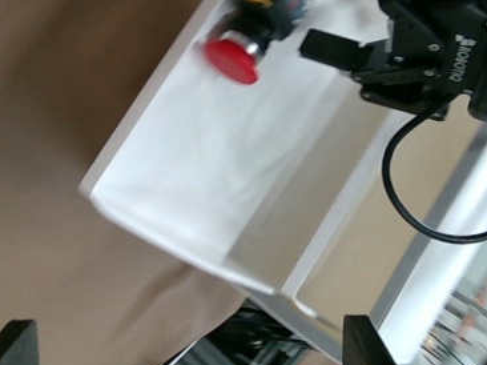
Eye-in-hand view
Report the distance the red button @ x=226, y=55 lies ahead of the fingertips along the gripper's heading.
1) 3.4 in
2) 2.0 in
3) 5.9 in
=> 3
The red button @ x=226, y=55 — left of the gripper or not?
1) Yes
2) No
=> 2
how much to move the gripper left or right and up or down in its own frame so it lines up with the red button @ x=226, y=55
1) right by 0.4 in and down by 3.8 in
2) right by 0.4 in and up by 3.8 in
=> 2
